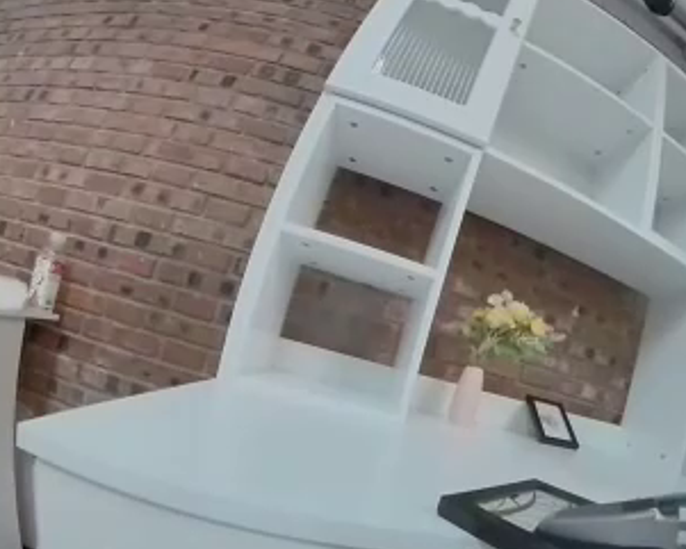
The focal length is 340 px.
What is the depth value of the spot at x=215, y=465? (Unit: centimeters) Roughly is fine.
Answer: about 22 centimeters
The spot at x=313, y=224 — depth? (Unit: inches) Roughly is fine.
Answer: about 32 inches
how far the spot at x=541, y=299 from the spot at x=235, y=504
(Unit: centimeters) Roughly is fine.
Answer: about 90 centimeters
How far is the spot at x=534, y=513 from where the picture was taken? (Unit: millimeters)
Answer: about 174 millimeters
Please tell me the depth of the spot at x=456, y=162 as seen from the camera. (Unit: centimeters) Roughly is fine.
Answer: about 64 centimeters
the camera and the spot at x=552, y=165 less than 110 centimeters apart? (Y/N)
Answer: Y
